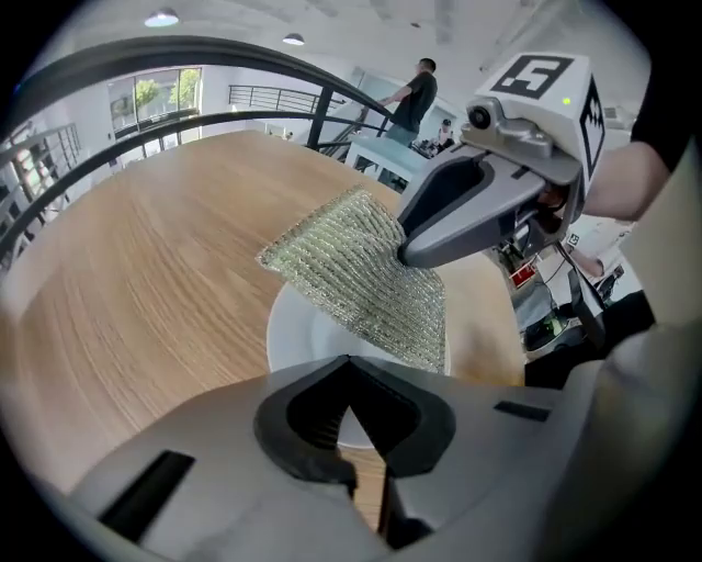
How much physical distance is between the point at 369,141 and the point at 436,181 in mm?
860

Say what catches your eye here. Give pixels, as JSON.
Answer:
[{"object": "plate", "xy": [298, 328]}]

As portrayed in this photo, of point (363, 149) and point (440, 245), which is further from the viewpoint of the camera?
point (363, 149)

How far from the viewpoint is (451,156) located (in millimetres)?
123

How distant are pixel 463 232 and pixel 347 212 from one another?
0.085 metres

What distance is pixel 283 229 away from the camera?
0.175 metres

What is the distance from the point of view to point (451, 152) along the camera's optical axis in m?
0.125

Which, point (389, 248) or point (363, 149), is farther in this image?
point (363, 149)

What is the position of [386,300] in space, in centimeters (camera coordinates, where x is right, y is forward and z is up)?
(2.6, 11.4, -1.7)

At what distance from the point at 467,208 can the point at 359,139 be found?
85.2 cm

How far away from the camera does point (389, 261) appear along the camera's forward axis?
0.386 feet

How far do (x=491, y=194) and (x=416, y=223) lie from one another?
0.064 meters

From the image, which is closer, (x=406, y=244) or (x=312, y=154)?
(x=406, y=244)

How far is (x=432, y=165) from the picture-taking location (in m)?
0.130

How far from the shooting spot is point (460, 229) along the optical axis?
102 millimetres

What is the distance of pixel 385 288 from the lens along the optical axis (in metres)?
0.115

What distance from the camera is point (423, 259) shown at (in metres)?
0.116

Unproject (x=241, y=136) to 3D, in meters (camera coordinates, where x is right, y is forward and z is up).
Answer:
(-0.259, 0.284, 0.337)
